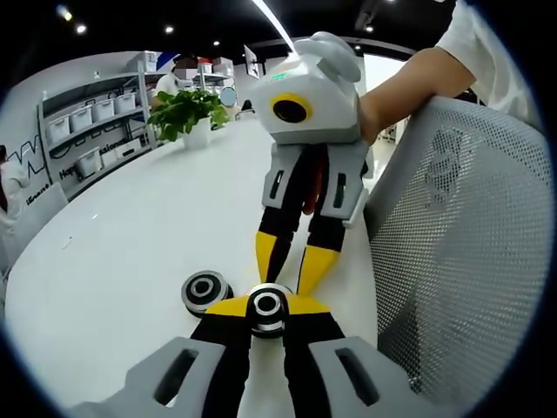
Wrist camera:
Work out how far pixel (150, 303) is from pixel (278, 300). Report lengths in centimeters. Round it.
13 centimeters.
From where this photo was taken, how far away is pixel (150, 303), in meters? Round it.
0.14 meters.
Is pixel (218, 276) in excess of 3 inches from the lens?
Yes.
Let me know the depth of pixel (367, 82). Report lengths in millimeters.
3958 millimeters.
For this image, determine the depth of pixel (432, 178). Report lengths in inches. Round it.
6 inches.
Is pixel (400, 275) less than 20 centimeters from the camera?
Yes.
